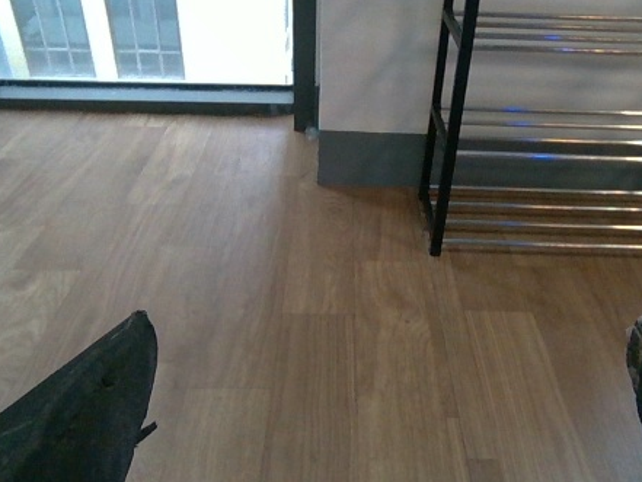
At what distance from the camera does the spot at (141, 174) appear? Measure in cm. 119 cm.
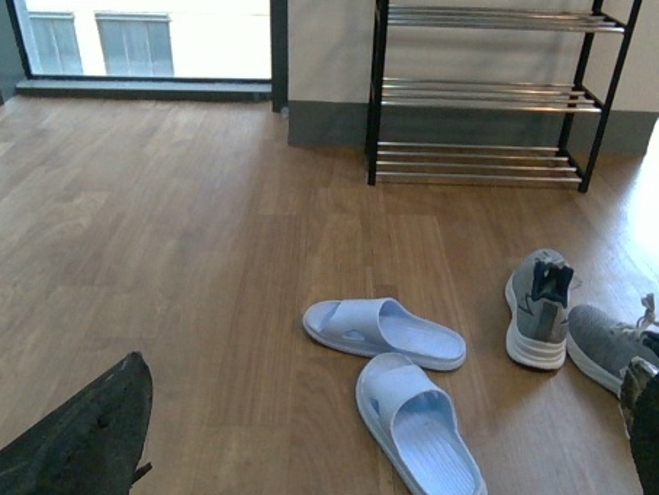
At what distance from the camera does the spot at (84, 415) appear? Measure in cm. 8 cm.
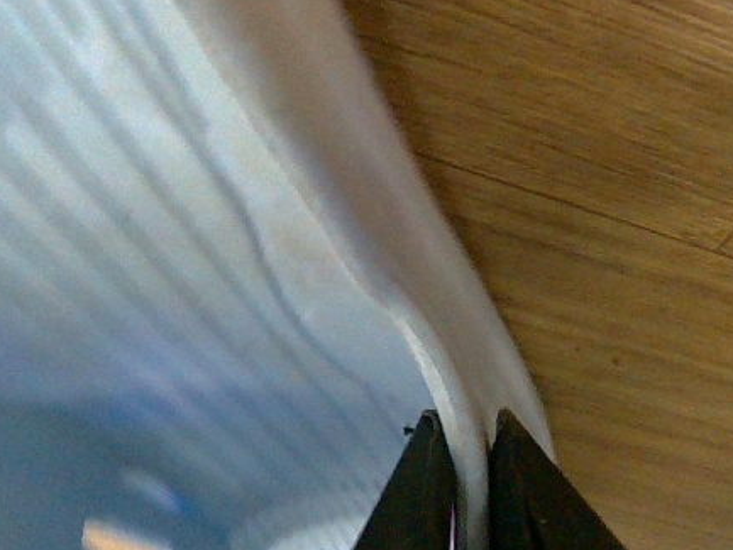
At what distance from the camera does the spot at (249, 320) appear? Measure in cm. 13 cm.
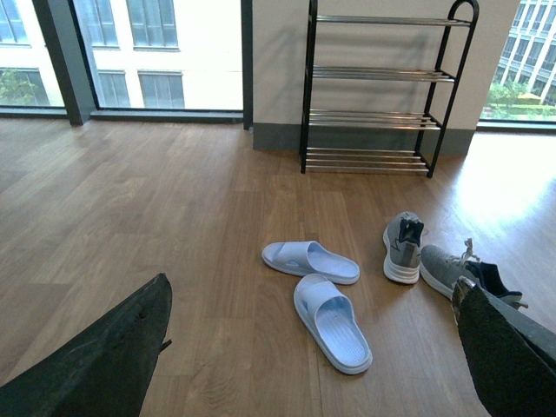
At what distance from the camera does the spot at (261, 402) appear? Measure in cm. 58 cm.
